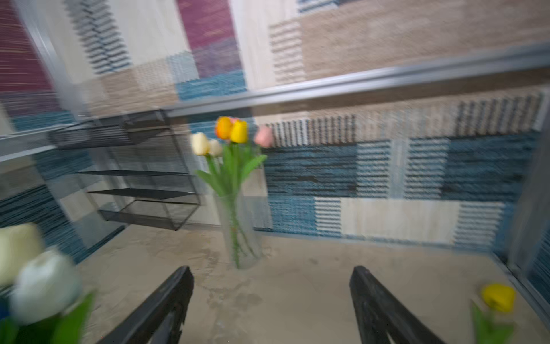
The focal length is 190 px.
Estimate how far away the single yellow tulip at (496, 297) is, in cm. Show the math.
Actual size ≈ 4.3 cm
Opposite edges: (494, 310), (500, 284)
Apparent size = √((500 − 494)² + (310 − 284)²) = 27 px
Depth = focal length × actual size / apparent size = 190 × 4.3 / 27 = 30.3 cm
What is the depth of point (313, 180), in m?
0.530
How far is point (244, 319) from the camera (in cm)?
38.9
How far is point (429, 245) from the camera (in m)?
0.484
